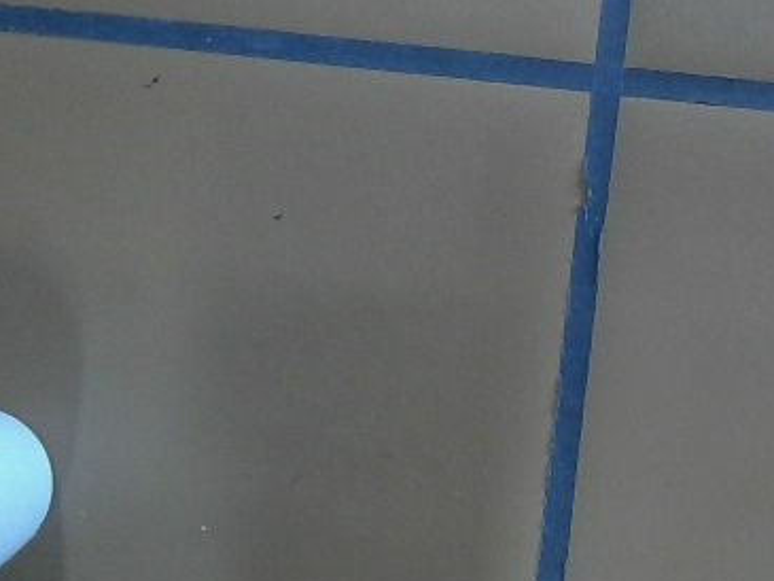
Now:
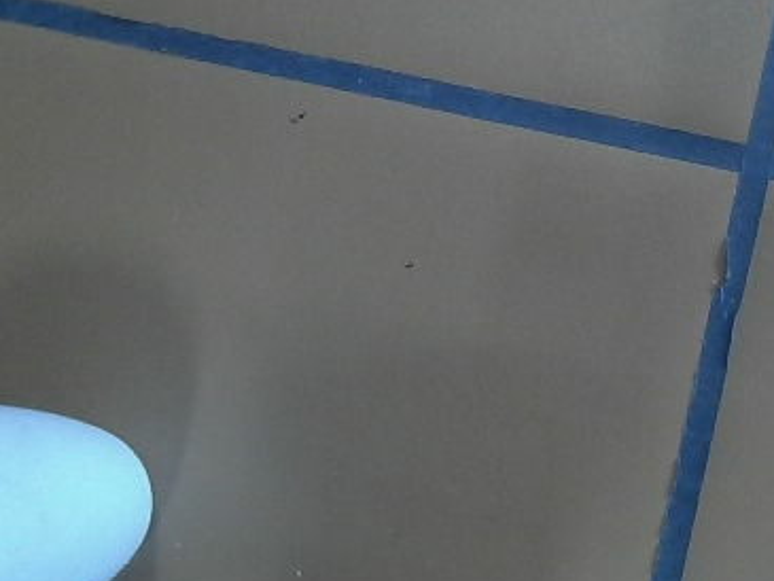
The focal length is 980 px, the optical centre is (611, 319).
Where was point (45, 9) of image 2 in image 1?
out of view
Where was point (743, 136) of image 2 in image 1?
[590, 56]
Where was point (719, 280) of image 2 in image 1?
[582, 200]
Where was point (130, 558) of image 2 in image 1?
[36, 530]
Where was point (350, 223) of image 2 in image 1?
[215, 181]
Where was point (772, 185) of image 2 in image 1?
[624, 102]
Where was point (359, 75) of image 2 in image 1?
[207, 34]
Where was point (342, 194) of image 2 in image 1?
[203, 153]
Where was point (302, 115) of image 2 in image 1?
[155, 80]
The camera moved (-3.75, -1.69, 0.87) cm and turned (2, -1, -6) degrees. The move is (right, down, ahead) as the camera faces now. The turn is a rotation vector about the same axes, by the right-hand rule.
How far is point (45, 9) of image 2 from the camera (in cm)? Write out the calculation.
Same point in image 1: out of view, so can't triangulate
Depth: about 34.7 cm
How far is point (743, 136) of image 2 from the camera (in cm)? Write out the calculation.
Same point in image 1: (590, 56)
Lens distortion: small
Corrected for the turn = (590, 56) rotated by (-2, 1, 6) degrees = (633, 92)
Parallax in x = 633 - 743 = -110 px
Pixels from centre = 633 - 611 = 22 px
Depth = (focal length * move right - pixels from centre * move ahead) / parallax = (980 * (-3.75) - 22 * 0.87) / (-110) = (-3675 - 19.14) / (-110) = -3694.14 / (-110) = 33.6 cm
